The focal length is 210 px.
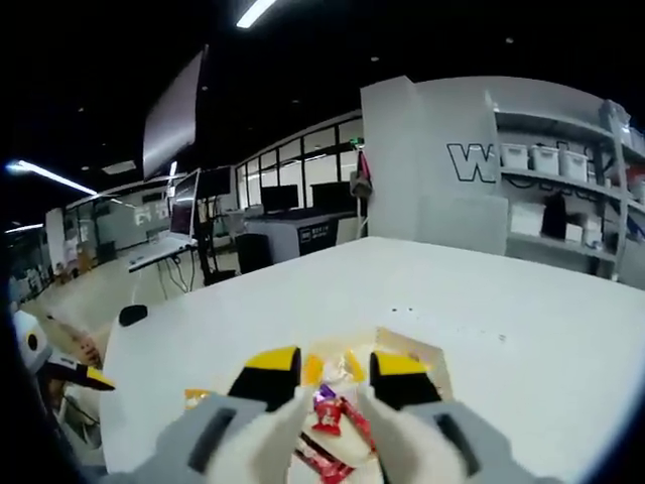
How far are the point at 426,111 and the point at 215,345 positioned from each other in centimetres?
281.4

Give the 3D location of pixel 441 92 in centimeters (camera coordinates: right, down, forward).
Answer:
(130.5, -193.8, 172.2)

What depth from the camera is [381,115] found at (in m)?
2.170

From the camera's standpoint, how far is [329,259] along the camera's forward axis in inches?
30.28

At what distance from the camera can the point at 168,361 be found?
0.814ft

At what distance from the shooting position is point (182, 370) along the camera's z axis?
0.778 feet

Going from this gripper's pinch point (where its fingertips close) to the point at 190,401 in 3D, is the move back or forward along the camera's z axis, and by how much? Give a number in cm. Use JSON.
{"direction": "forward", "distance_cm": 4.4}

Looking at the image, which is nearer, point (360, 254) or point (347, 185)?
point (360, 254)

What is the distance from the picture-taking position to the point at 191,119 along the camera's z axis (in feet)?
1.295

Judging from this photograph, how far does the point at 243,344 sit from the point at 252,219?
2620mm

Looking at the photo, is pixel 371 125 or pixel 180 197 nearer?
pixel 180 197

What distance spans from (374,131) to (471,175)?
128.4 centimetres

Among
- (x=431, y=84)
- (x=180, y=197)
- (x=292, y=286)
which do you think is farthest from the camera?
(x=431, y=84)

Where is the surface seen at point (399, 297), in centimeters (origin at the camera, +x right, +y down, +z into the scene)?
(15.3, 10.1, 46.3)

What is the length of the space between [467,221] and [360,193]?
1.779 metres

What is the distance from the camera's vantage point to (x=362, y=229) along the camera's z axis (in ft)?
8.909

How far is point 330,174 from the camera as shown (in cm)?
376.2

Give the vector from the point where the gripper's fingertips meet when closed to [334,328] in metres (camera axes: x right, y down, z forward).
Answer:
(-0.009, 0.081, 0.245)

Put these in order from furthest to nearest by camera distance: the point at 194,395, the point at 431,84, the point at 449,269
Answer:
the point at 431,84 > the point at 449,269 > the point at 194,395

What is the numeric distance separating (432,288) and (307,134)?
4273 millimetres

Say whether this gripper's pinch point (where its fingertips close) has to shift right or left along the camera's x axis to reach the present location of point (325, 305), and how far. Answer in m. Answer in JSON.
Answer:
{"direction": "left", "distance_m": 0.028}

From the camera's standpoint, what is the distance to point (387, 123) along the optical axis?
2160 millimetres

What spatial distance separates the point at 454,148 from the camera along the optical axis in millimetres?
1897

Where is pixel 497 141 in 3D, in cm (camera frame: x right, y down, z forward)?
(135.6, -92.7, 116.0)

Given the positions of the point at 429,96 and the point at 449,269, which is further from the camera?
the point at 429,96

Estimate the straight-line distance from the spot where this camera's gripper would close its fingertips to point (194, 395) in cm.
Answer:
23.8

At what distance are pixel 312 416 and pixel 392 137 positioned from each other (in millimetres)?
2646
